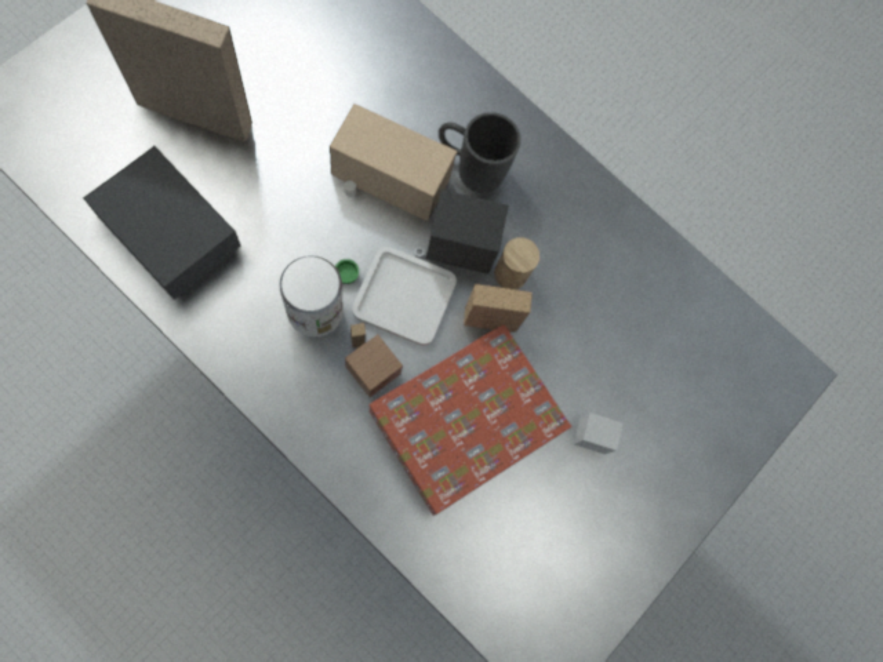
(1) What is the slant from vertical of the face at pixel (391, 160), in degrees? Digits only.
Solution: 90
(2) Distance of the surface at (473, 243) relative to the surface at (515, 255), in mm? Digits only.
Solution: 57
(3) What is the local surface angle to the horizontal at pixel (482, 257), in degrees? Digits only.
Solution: 90
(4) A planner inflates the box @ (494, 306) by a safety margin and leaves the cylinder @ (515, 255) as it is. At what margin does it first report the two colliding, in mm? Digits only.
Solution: 33
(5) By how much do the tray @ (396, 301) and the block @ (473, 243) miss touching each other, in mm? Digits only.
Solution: 7
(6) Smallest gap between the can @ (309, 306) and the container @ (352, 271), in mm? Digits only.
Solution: 12
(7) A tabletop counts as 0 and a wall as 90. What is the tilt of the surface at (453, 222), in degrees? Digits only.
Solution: 0
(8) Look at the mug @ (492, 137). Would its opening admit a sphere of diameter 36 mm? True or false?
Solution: True.
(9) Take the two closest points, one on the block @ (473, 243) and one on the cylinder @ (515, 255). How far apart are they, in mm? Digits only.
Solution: 6
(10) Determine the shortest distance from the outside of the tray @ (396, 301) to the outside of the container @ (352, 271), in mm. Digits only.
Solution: 9
